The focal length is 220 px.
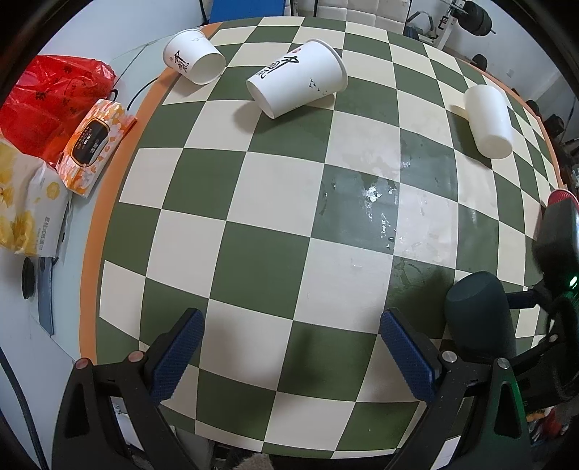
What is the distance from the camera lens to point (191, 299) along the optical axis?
0.631 ft

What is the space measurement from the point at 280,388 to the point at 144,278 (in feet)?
0.579

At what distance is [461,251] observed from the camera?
18.7 centimetres

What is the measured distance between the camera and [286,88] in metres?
0.170

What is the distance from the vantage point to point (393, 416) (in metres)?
0.166

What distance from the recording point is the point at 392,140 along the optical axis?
0.206 metres

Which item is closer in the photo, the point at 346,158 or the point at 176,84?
the point at 346,158

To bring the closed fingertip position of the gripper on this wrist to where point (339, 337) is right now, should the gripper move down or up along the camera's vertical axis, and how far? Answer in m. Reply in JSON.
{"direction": "down", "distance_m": 0.047}

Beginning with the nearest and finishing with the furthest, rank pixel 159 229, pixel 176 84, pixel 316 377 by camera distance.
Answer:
pixel 316 377 < pixel 159 229 < pixel 176 84

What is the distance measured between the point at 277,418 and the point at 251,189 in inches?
9.04

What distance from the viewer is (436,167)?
0.201 metres

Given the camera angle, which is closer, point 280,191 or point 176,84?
point 280,191

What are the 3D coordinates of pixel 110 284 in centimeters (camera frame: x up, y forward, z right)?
(-4.7, 19.8, -21.5)

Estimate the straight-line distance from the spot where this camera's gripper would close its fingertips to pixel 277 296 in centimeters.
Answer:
6.1

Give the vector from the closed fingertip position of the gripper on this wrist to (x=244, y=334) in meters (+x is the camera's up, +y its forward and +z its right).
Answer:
(-0.045, 0.056, -0.042)

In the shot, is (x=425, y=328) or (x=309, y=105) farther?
(x=309, y=105)

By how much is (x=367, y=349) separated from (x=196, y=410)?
0.191 meters

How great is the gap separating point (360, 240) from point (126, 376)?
0.193 metres

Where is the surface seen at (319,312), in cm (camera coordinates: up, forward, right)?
(-5.8, 18.7, 2.5)

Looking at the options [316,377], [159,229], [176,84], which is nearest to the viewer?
[316,377]

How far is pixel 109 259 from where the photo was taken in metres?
0.202

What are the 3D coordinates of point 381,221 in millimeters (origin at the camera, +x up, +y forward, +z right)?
(22, 195, 85)

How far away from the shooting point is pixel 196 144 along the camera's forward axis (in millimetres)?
215

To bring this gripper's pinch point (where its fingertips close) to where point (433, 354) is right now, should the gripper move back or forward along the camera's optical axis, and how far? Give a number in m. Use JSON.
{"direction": "back", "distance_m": 0.064}

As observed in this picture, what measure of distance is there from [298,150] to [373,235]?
4.35 inches

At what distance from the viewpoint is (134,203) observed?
0.209 meters

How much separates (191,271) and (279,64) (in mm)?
217
